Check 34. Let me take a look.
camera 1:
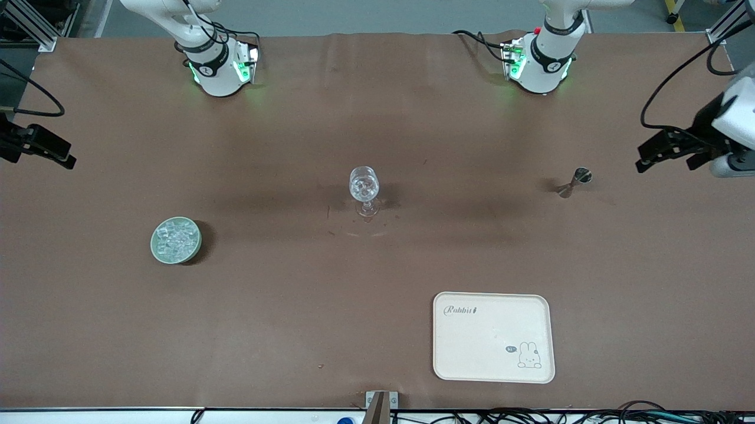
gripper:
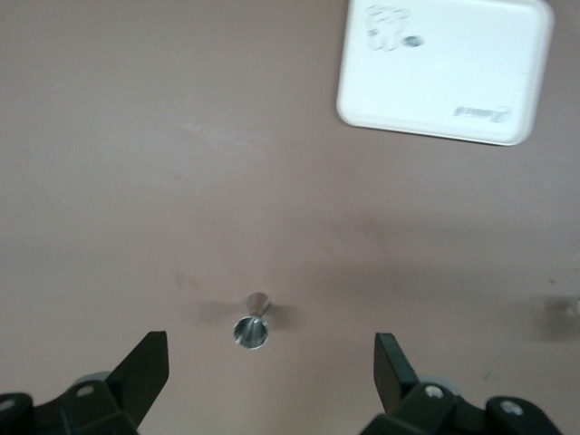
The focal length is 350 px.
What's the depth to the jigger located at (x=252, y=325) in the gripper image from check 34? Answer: 0.485 meters
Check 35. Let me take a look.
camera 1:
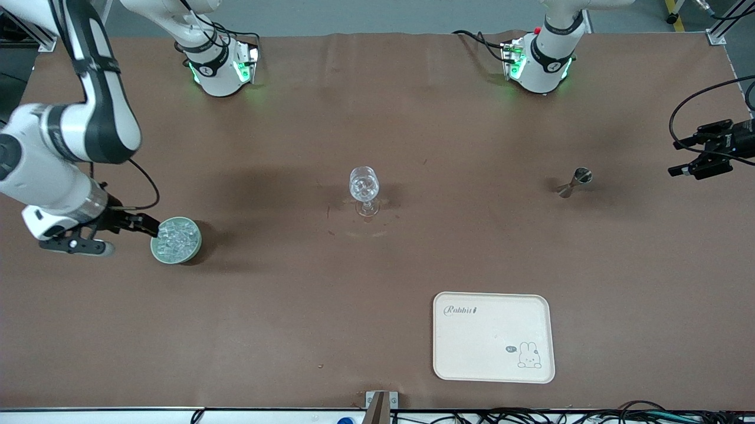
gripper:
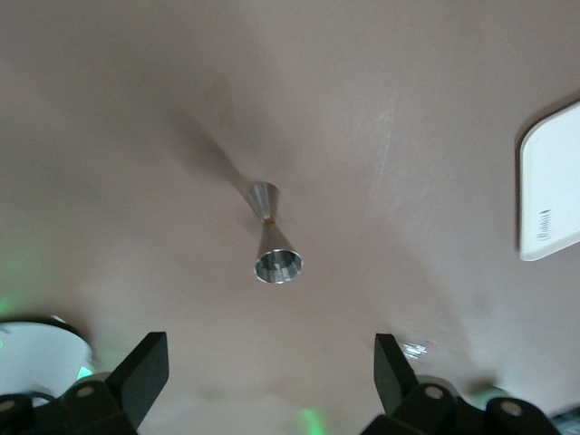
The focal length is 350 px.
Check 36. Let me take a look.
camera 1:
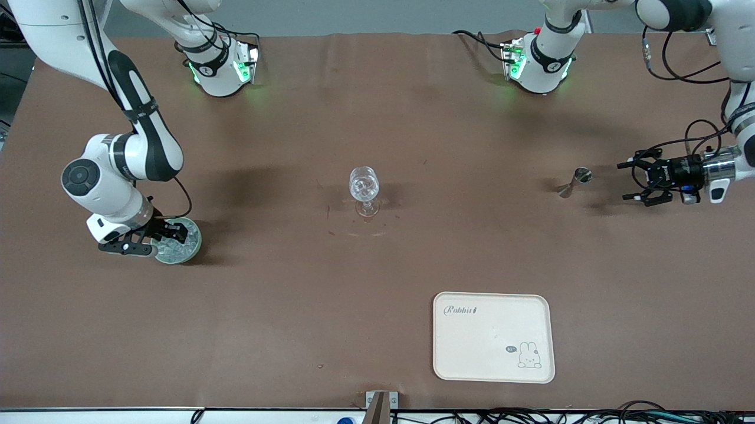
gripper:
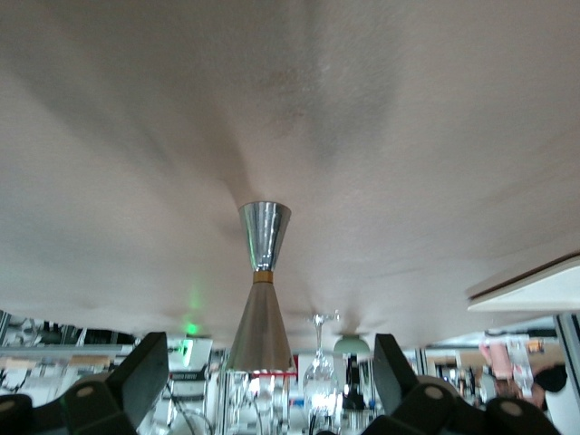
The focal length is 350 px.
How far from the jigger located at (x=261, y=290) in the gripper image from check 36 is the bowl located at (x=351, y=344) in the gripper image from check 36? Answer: 1.065 meters
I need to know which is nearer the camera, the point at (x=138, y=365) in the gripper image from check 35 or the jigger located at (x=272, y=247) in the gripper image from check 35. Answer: The point at (x=138, y=365) in the gripper image from check 35
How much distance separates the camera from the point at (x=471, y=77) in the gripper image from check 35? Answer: 0.370 meters
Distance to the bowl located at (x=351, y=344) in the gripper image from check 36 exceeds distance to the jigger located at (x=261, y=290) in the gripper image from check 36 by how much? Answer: 0.969 meters
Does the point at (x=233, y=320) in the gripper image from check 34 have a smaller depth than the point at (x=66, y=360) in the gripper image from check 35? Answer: No
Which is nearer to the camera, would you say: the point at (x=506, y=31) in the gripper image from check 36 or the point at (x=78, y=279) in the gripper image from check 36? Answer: The point at (x=506, y=31) in the gripper image from check 36
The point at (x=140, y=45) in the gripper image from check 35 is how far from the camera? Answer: 0.288 meters
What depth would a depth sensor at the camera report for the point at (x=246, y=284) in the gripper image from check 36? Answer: 0.490 meters
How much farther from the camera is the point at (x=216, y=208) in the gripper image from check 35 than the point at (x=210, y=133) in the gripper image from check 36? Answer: 0.239 meters
